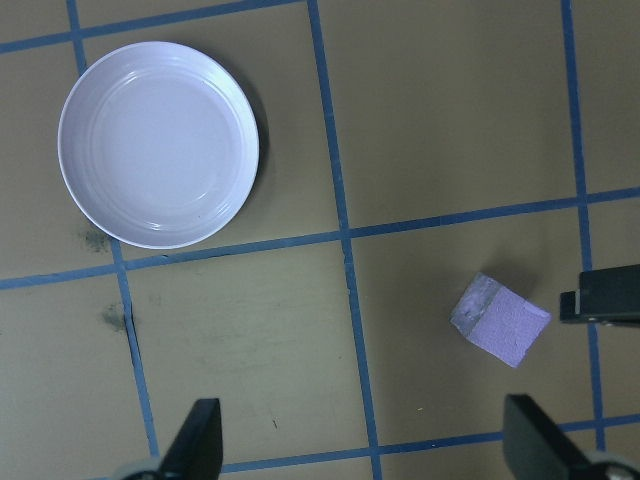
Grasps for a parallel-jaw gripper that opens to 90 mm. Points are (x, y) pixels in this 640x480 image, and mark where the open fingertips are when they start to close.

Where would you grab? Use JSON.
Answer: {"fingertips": [[479, 355], [513, 276]]}

